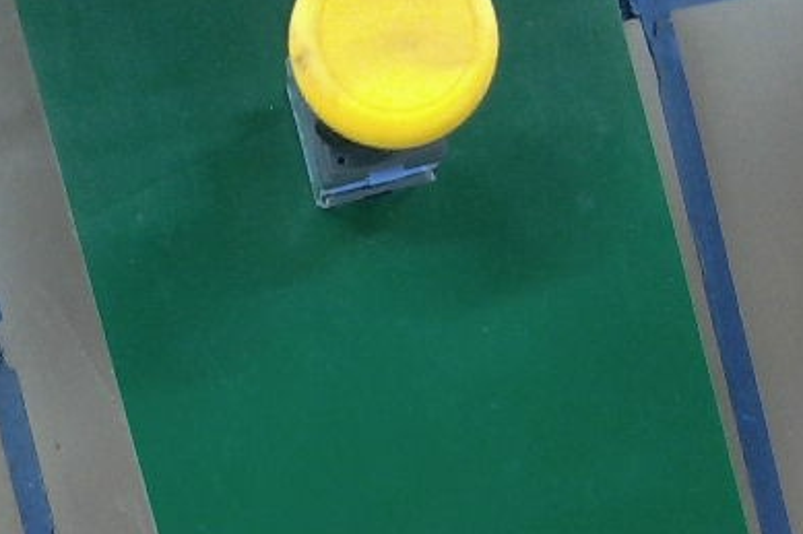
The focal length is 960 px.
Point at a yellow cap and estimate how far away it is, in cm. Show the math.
Location: (391, 27)
Edges: (290, 41), (496, 41)
Size in the image = 496 - 290 = 206 px
Actual size: about 4.1 cm
Depth = focal length * actual size / size in the image = 960 * 4.1 / 206 = 19.1 cm
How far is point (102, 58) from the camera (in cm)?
24.4
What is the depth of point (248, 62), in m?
0.246
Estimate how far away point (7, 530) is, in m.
0.318
